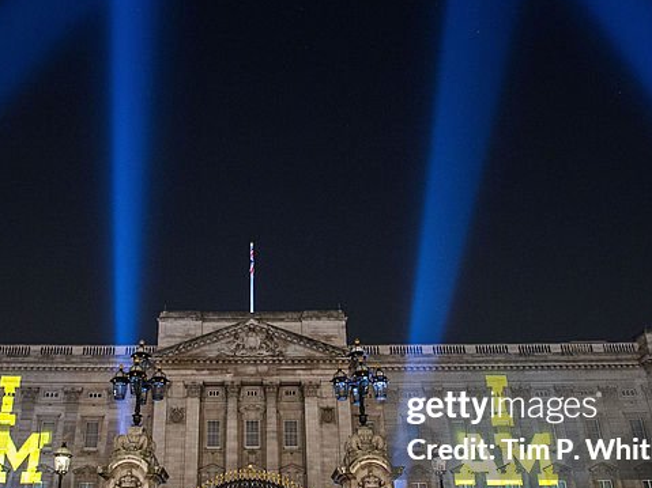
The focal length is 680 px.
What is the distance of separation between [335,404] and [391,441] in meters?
4.90

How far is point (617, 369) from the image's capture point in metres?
54.5

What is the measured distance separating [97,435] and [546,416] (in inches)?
1329

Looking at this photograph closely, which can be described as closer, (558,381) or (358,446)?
(358,446)

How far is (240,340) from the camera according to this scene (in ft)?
168

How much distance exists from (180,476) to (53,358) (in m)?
14.6

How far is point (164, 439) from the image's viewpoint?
4662 cm

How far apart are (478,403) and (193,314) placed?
22688 millimetres

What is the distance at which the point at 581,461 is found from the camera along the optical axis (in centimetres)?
5119

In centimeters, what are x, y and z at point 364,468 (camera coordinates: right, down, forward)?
(100, 628, 1882)

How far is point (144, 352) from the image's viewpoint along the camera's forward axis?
2170 centimetres

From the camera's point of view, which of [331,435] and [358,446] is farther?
[331,435]

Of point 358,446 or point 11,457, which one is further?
point 11,457

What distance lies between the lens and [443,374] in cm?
5264

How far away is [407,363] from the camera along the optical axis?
52.8 metres

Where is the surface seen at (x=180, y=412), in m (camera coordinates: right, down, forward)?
(-10.65, 12.36, 48.01)

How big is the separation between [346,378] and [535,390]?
118 feet

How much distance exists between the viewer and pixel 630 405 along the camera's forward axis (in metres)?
53.6

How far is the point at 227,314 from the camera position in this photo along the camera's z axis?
2085 inches

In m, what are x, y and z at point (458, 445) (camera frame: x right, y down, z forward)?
(9.45, 14.91, 50.55)

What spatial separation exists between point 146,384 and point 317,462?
96.1 feet
